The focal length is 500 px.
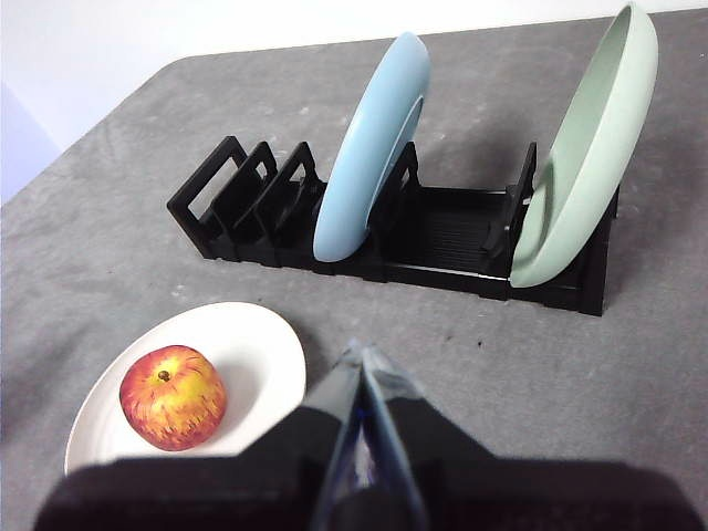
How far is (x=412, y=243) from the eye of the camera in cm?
47.1

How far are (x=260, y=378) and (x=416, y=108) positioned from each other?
0.825 feet

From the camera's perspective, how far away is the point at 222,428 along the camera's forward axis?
1.282 ft

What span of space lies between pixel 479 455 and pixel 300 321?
38.2 centimetres

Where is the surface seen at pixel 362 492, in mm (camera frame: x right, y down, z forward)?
(0, 55, 119)

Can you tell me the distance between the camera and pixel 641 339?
13.87 inches

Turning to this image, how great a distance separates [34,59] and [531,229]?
1.274m

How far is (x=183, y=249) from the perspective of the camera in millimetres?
572

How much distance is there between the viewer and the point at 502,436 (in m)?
0.333

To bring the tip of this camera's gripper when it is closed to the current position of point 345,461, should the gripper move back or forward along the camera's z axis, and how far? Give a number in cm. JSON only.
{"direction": "back", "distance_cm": 3.4}

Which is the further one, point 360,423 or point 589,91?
point 589,91

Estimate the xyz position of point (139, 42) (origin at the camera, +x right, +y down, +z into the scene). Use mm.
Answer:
(-453, -451, 1020)

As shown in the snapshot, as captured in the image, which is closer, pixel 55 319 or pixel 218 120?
pixel 55 319

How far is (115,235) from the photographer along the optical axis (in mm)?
630

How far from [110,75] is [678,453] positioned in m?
1.243

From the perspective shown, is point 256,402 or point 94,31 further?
point 94,31

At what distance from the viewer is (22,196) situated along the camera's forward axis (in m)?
0.775

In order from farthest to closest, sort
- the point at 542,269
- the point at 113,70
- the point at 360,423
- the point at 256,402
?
the point at 113,70, the point at 256,402, the point at 542,269, the point at 360,423

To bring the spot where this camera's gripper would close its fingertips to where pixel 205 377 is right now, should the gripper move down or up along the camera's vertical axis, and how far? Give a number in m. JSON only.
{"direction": "down", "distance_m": 0.057}

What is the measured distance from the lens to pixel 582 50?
24.41 inches

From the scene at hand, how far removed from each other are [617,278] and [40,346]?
55.6 centimetres

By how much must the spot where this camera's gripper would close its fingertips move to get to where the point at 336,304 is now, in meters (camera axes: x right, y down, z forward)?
(-0.024, 0.011, 0.320)

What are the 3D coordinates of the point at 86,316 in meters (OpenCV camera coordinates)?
(-0.295, 0.057, 0.537)

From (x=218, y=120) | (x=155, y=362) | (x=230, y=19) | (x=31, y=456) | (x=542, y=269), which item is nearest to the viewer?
(x=542, y=269)

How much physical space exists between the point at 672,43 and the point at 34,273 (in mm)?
809

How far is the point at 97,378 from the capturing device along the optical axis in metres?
0.472

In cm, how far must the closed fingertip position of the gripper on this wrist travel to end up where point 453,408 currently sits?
24.4
